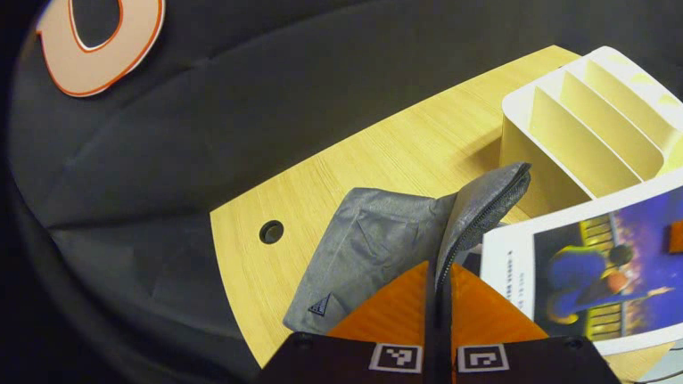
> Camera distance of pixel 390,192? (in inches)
19.1
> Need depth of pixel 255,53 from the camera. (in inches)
14.8
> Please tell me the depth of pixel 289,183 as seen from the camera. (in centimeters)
62.5
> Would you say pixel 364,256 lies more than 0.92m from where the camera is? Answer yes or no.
No.
